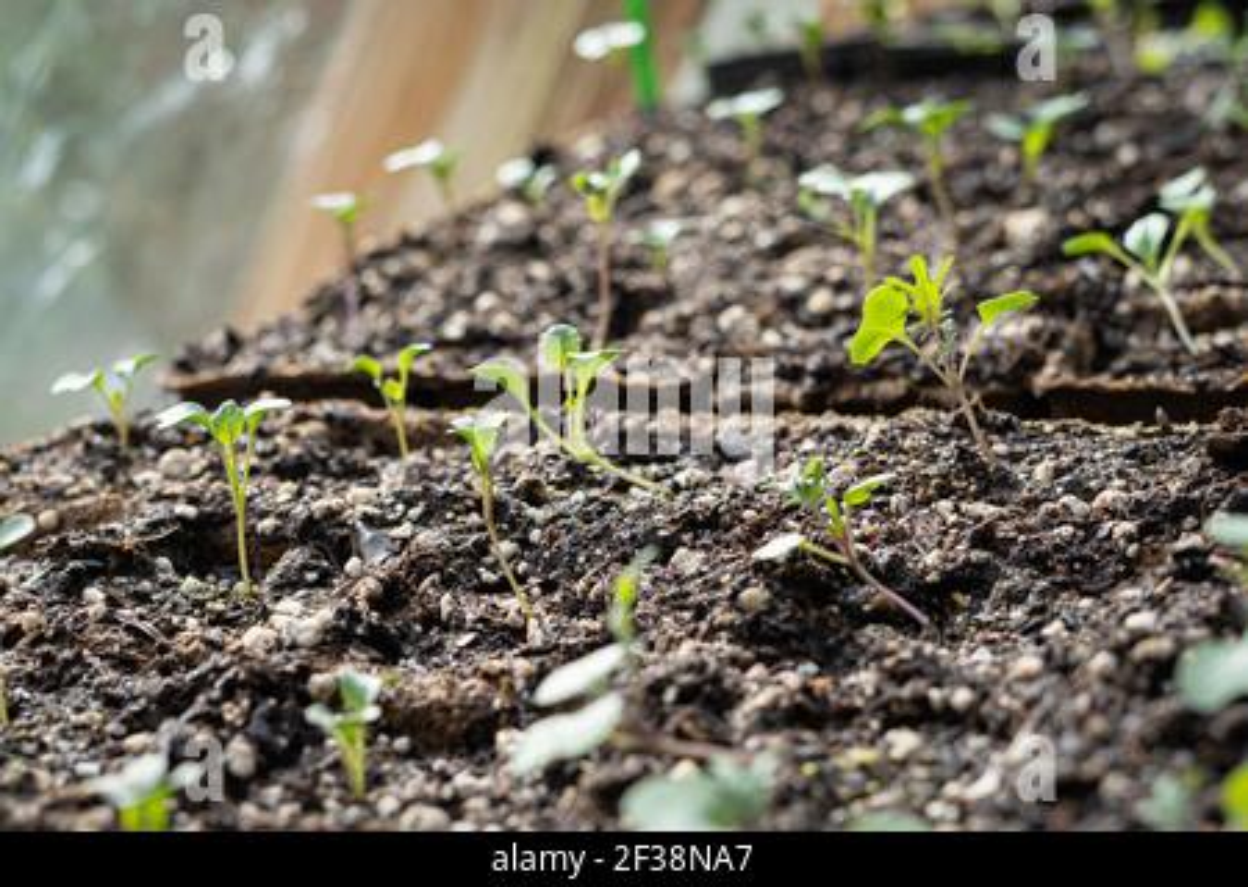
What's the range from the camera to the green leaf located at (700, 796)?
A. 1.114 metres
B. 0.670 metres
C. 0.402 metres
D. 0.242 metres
C
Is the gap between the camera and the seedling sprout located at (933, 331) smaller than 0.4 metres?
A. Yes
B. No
B
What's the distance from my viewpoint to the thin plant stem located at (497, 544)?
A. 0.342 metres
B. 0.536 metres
B
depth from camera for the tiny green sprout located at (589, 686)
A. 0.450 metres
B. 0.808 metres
A
